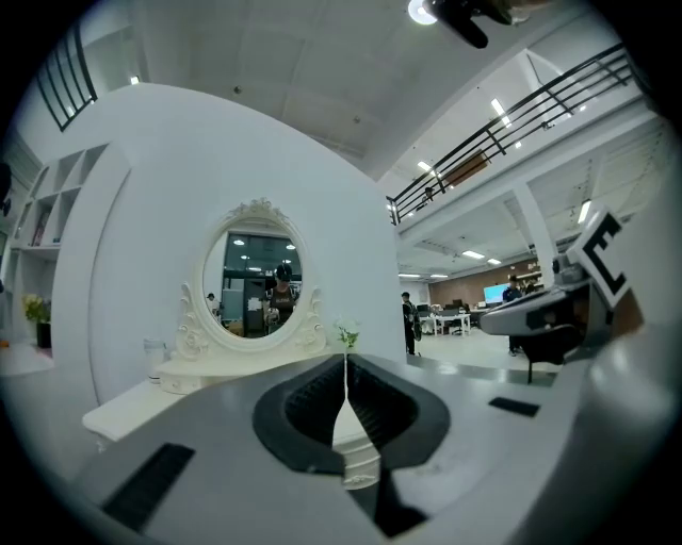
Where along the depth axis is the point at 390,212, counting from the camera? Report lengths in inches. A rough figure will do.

141 in.

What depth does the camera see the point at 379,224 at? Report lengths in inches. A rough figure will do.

I'd estimate 44 in.

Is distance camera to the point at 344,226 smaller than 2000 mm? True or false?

True

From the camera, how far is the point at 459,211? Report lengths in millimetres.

Close to 2194 mm.

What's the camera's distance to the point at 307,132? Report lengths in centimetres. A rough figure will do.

I'd estimate 375 cm.

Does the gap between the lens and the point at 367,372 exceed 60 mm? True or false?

True

